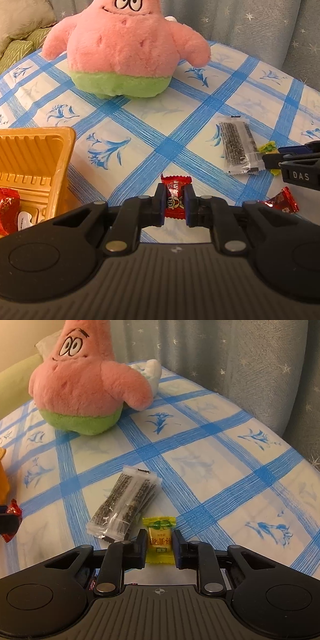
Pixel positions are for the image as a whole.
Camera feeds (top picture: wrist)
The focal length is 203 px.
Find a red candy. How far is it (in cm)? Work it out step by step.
Location: (175, 200)
Edges: (173, 218), (176, 175)
Size in the image = √((176 - 173)² + (218 - 175)²) = 43 px
Real size ≈ 3.3 cm
Depth = focal length · real size / size in the image = 203 · 3.3 / 43 = 15.6 cm
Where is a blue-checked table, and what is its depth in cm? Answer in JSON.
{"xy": [236, 97], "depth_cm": 32.7}
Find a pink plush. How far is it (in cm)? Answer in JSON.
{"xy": [124, 40], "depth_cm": 20.8}
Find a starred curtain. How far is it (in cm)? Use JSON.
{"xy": [290, 7], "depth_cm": 29.1}
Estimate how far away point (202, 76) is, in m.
0.361
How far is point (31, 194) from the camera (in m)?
0.202
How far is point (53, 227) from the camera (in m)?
0.062
